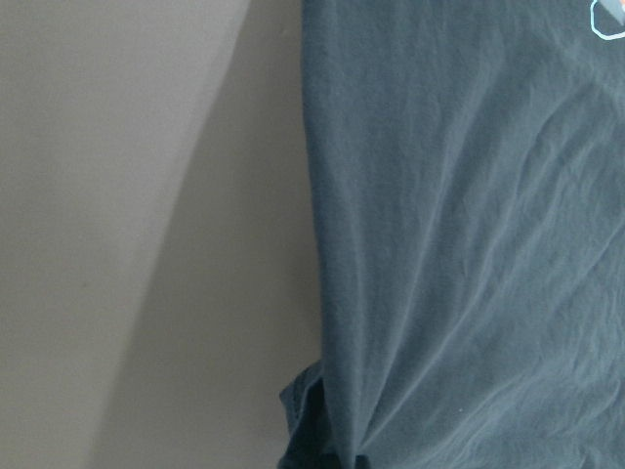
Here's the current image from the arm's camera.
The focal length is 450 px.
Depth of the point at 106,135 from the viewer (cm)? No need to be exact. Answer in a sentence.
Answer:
The distance from the camera to the point at 106,135 is 20 centimeters.
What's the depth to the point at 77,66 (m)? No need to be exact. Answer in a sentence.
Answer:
The point at 77,66 lies at roughly 0.19 meters from the camera.
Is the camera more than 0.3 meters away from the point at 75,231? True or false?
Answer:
false
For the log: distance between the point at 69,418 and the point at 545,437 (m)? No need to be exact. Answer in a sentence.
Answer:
The vector from the point at 69,418 to the point at 545,437 has a length of 0.31 meters.
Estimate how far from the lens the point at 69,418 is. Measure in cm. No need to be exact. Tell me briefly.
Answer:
The depth of the point at 69,418 is 19 centimeters.
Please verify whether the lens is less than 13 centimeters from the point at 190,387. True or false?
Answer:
false
